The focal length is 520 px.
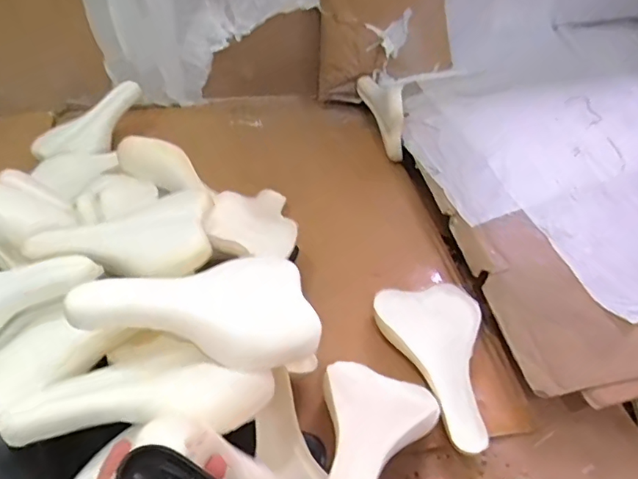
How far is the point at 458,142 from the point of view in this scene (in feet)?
3.169

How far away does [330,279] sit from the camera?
816 mm

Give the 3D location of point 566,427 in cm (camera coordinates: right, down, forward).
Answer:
(30.8, 23.4, 64.4)

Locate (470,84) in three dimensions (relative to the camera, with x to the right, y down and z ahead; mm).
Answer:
(319, -326, 1088)

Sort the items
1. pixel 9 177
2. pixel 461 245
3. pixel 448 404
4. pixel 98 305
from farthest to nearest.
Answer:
pixel 461 245 → pixel 9 177 → pixel 448 404 → pixel 98 305

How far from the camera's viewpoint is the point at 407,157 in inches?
39.57

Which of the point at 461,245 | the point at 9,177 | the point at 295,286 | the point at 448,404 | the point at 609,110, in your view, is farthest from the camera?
the point at 609,110

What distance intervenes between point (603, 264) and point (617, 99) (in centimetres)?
48.2

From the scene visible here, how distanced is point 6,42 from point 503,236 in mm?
1015

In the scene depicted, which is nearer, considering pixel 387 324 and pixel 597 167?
pixel 387 324

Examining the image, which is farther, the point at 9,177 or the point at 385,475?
the point at 9,177

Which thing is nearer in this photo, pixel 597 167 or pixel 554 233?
pixel 554 233

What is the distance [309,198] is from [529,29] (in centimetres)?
81.2

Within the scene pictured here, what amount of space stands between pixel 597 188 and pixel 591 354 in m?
0.328

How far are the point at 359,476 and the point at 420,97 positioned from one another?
80.8 cm

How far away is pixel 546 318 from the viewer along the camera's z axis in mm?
691

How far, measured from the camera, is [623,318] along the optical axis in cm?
67.5

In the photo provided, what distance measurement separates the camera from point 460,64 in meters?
1.606

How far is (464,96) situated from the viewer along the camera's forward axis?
1031 mm

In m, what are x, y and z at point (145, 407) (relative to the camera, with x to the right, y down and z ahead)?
(-0.166, 0.160, 0.494)

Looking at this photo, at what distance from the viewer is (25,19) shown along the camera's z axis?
1.023 meters

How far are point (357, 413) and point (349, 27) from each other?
2.758 feet

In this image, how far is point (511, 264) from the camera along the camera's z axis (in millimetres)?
753
